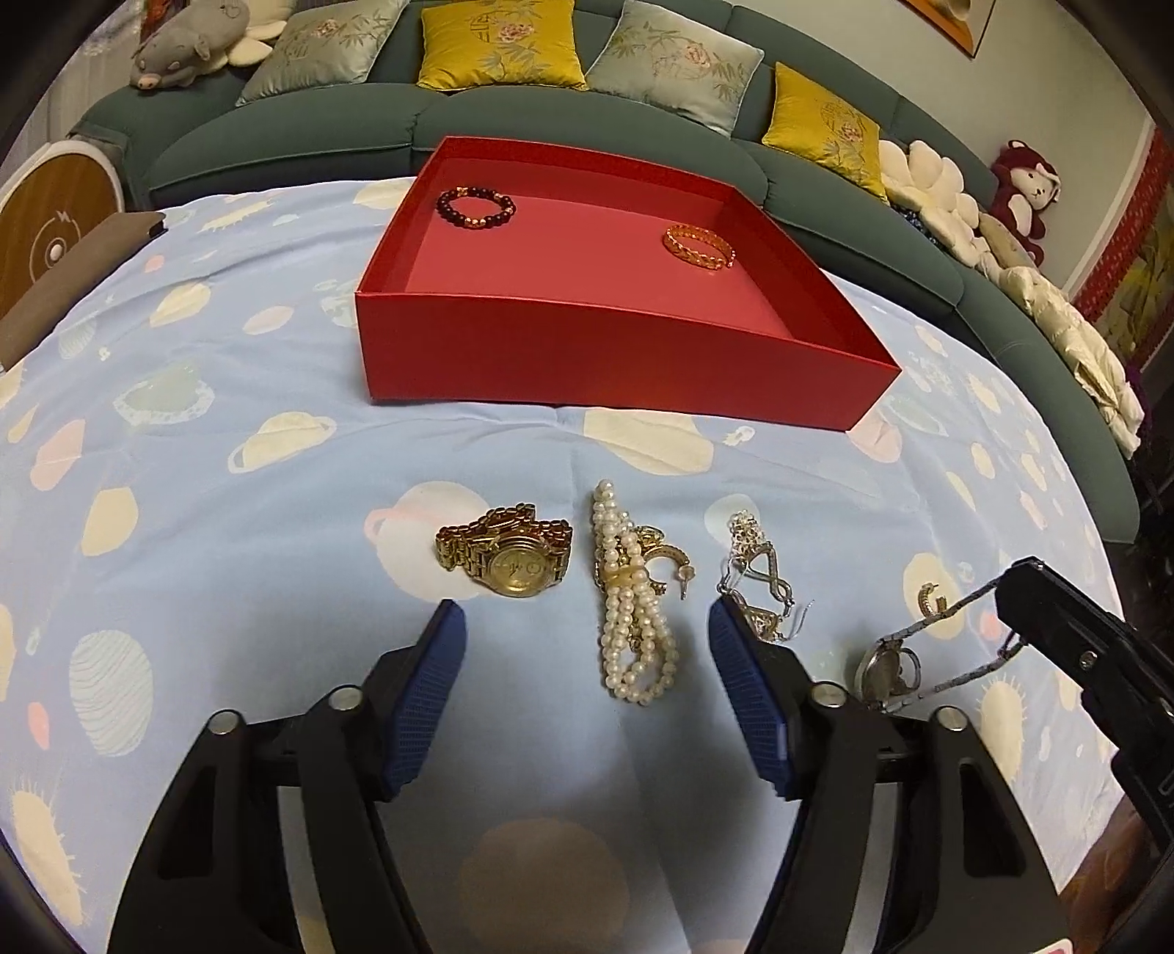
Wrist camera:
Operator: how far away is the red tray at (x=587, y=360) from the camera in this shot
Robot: It's roughly 16.0 cm from the lens.
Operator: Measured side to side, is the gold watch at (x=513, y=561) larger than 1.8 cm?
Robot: Yes.
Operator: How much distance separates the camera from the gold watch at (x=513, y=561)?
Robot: Its depth is about 12.7 cm.
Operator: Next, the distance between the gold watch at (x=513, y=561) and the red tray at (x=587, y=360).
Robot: ~7.8 cm
